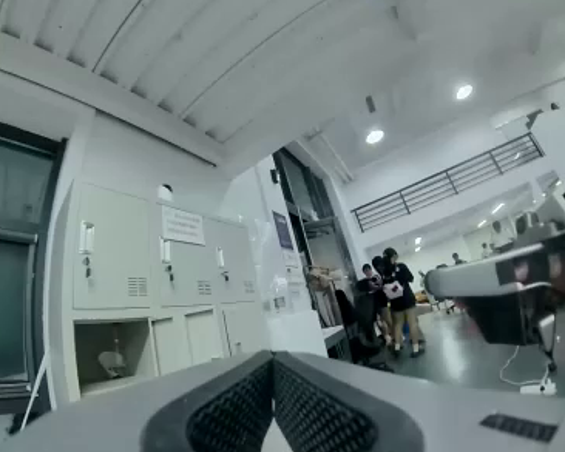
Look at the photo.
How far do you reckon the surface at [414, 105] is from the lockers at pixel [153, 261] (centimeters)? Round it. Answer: Around 632 centimetres, point to point.
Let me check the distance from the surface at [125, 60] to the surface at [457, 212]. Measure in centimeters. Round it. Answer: It comes to 716 centimetres.
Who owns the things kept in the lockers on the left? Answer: I can't tell from the photo who owns them.
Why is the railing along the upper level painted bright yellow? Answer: The railing on the upper level is actually dark, not bright yellow.
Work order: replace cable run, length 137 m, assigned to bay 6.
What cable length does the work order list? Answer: 137 m
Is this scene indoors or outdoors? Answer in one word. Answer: Indoors
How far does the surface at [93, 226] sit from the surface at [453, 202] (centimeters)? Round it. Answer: Somewhere around 724 centimetres.
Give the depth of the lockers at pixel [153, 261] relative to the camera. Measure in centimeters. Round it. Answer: Its depth is about 76 centimetres.
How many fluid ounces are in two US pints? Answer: 32 fluid ounces
